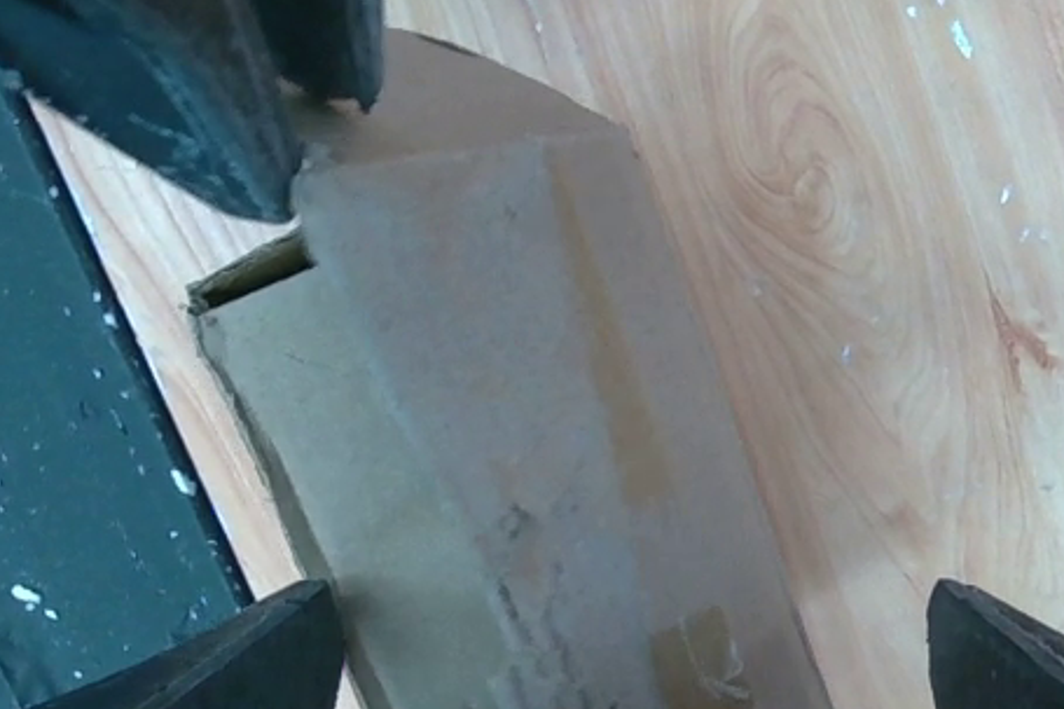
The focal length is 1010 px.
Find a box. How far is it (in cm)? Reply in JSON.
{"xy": [461, 361], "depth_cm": 11.2}
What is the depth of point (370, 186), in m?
0.106
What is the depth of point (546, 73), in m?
0.236
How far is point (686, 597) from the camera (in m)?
0.135
